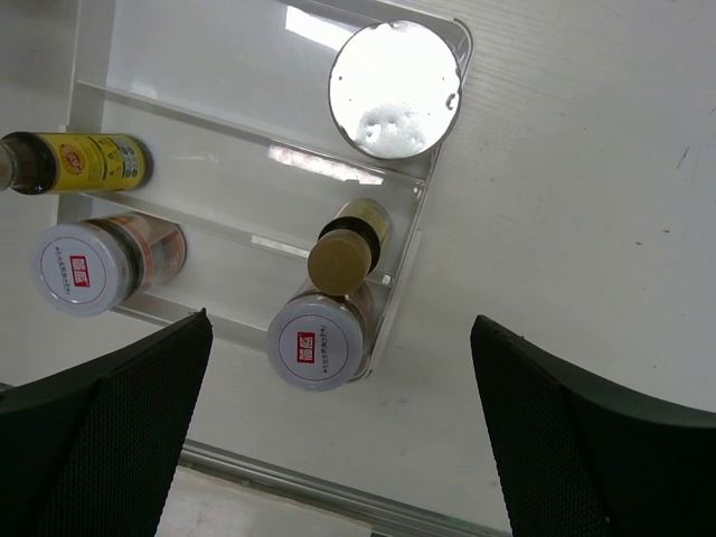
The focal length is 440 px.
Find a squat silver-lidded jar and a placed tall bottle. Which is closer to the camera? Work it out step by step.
Squat silver-lidded jar: pixel (394, 83), depth ≈ 18.3 cm
Placed tall bottle: pixel (40, 162), depth ≈ 24.8 cm
Depths: 18.3 < 24.8
Answer: squat silver-lidded jar
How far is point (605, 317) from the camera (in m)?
0.360
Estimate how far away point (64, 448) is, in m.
0.076
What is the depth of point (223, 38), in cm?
32.5
